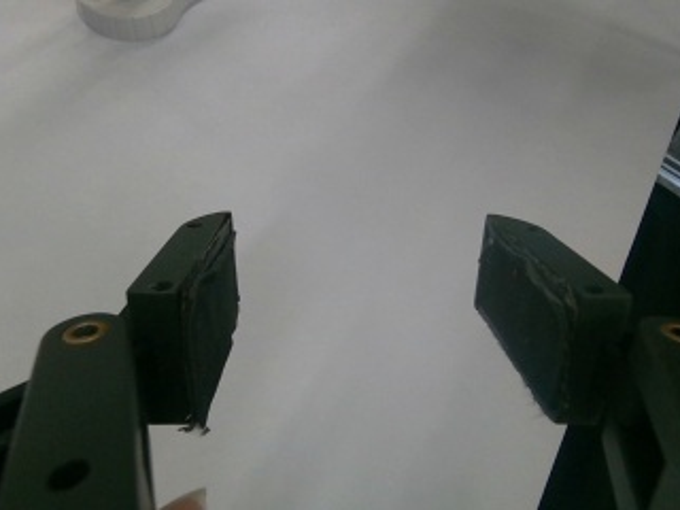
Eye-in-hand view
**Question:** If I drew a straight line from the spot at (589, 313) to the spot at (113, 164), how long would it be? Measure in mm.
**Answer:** 224

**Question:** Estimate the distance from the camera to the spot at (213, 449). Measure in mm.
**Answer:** 182

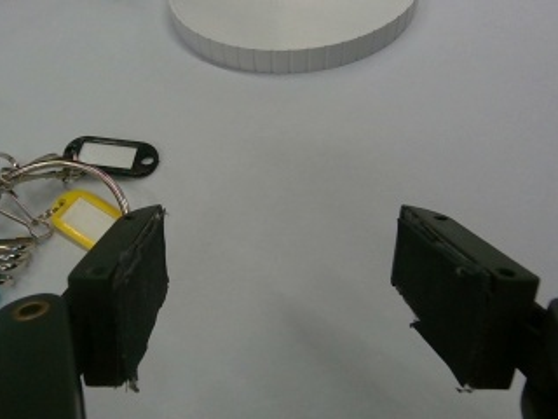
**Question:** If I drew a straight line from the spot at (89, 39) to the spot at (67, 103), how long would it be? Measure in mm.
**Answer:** 64

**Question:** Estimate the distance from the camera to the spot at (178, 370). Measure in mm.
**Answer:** 138

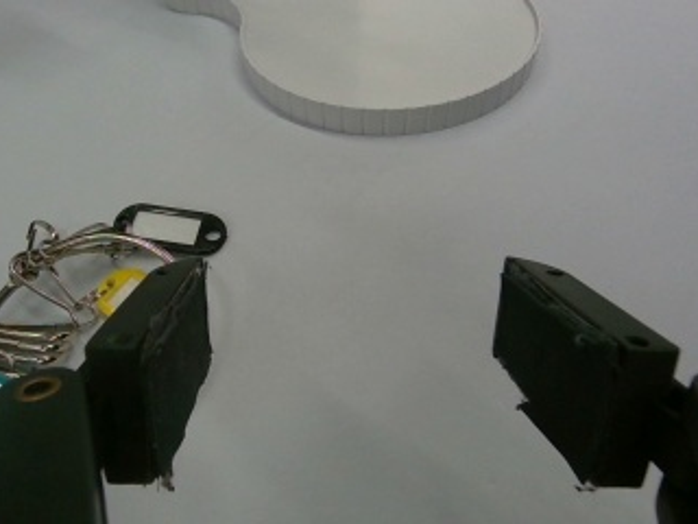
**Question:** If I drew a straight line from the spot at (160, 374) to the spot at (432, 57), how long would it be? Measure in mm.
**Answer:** 234

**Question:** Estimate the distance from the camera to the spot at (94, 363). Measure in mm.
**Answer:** 63

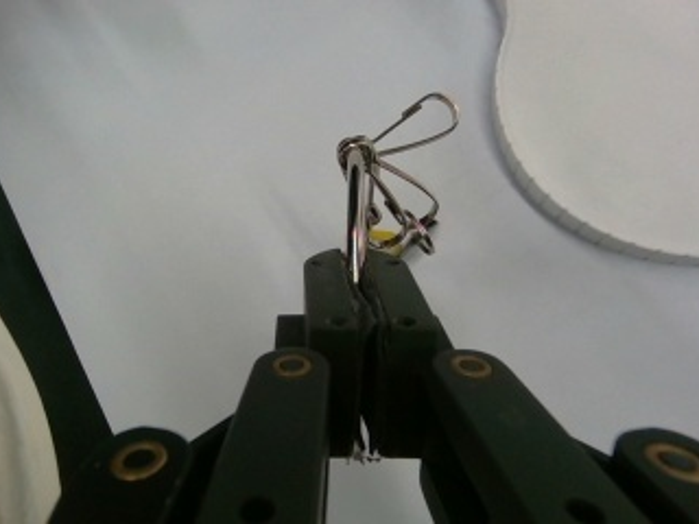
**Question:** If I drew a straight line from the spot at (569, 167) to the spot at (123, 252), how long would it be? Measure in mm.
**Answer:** 242

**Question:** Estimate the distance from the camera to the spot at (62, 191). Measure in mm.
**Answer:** 288

